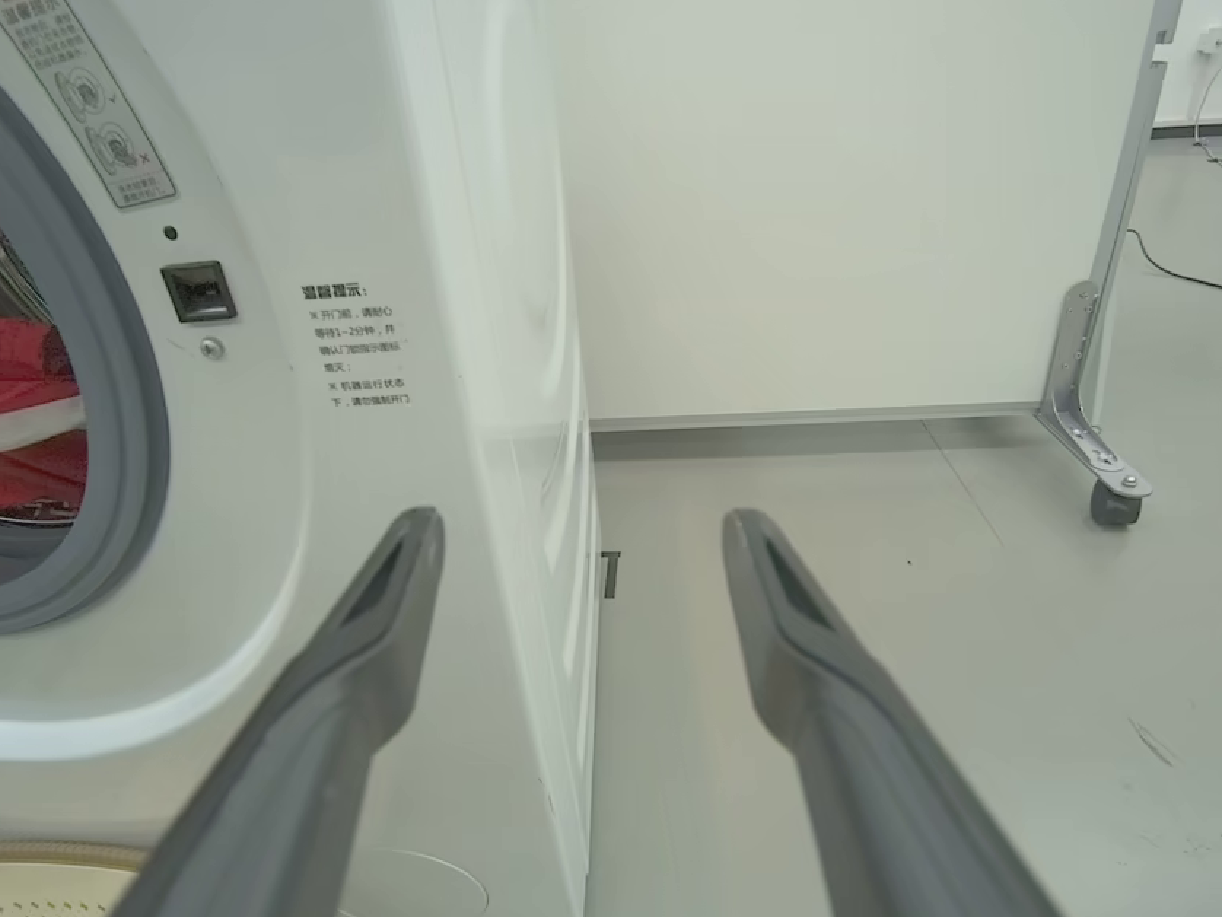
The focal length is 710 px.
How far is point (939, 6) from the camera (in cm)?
63.6
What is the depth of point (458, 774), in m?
0.361
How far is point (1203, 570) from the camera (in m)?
0.679
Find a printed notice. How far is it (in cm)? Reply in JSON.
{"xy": [357, 331], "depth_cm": 23.1}
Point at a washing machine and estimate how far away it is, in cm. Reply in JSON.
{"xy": [183, 149], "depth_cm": 21.8}
